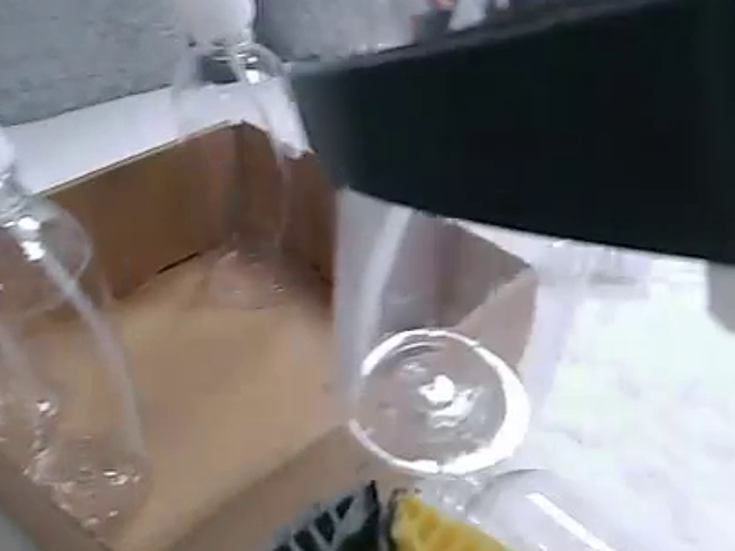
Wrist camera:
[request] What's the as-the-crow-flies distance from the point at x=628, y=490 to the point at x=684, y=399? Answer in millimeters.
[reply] Roughly 53 millimeters.
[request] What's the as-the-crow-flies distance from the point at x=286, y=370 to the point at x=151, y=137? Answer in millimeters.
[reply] Roughly 203 millimeters.
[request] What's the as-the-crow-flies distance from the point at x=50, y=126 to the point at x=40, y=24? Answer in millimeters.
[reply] Roughly 51 millimeters.
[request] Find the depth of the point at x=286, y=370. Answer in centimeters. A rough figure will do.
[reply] Roughly 31 centimeters.
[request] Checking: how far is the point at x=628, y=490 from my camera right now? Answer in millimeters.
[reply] Roughly 261 millimeters.
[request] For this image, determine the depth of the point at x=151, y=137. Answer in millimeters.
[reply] Roughly 458 millimeters.
